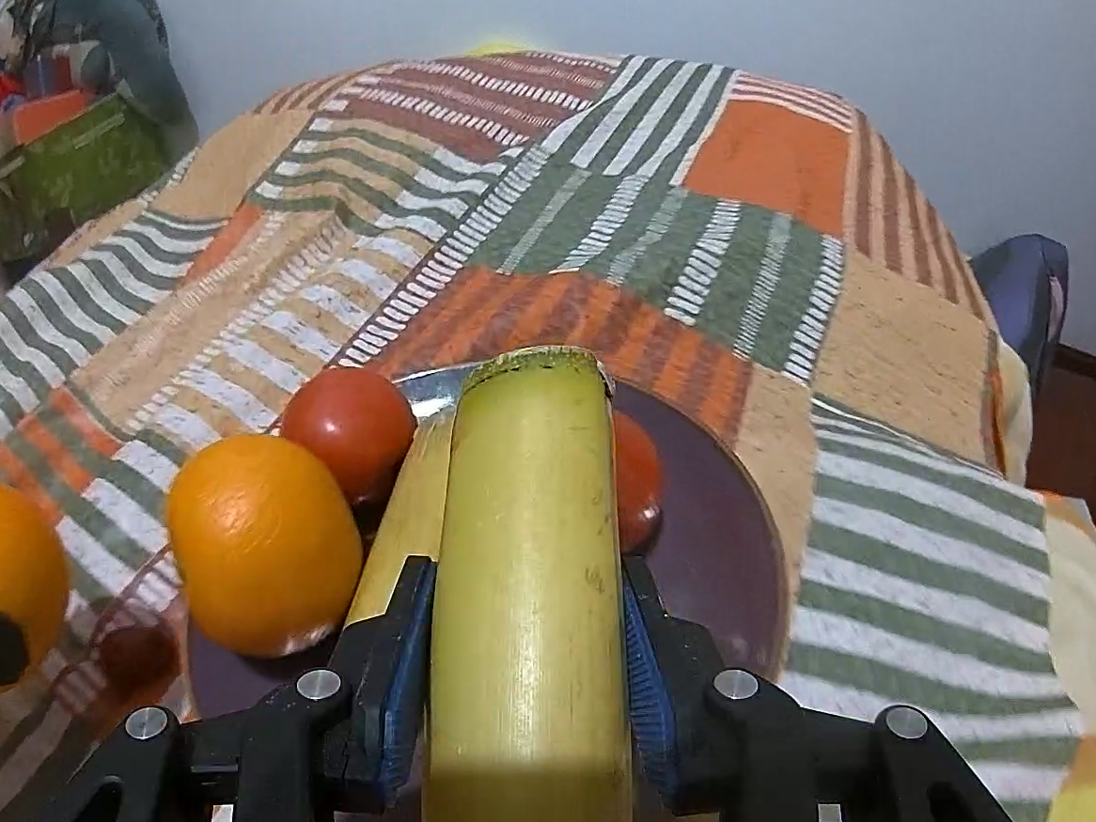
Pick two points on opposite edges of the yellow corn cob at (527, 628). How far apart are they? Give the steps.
Actual size ≈ 3.3 cm
Edge pixels: (432, 628), (618, 628)
Size in pixels = 618 − 432 = 186 px
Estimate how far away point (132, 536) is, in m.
0.197
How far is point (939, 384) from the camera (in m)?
0.277
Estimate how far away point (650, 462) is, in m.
0.169
